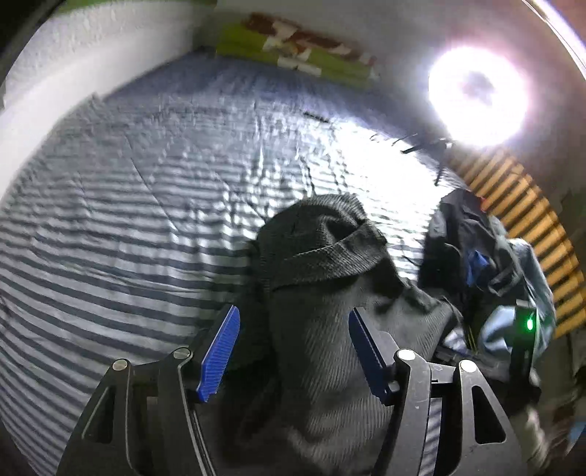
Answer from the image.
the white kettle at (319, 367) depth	Can't see any white kettle.
range the spot at (124, 131) to the striped bedspread at (128, 220)	260 millimetres.
depth at the spot at (205, 407)	166 millimetres.
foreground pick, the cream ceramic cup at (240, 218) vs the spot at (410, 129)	Not in frame.
